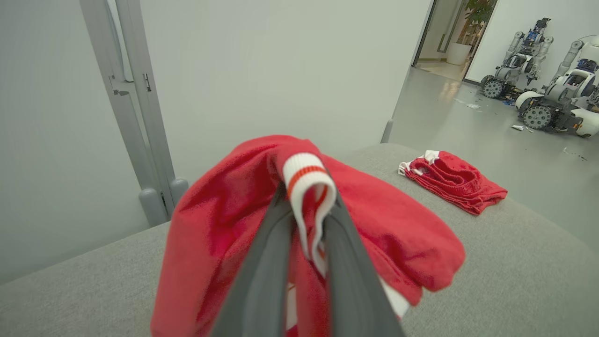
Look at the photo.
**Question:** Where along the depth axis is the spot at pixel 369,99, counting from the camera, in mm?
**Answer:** 917

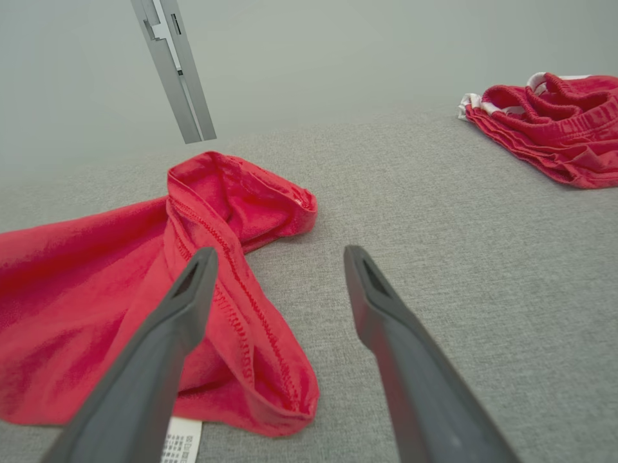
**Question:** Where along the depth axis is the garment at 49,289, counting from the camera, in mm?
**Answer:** 186

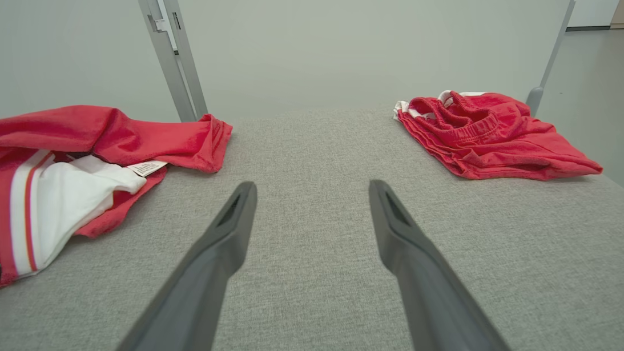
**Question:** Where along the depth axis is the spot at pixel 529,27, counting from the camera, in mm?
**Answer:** 718

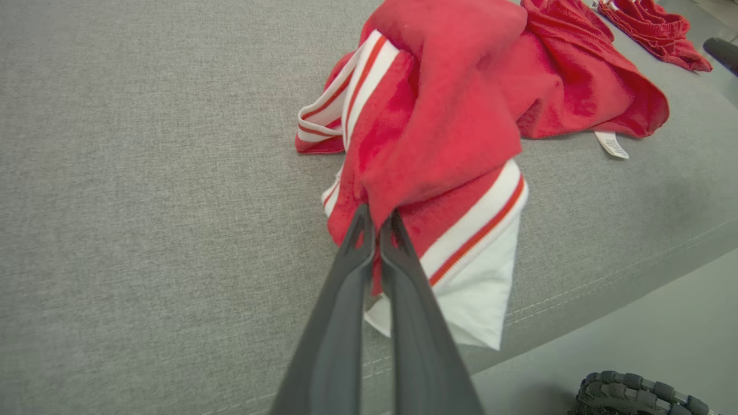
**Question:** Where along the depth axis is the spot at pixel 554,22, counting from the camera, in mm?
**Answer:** 272

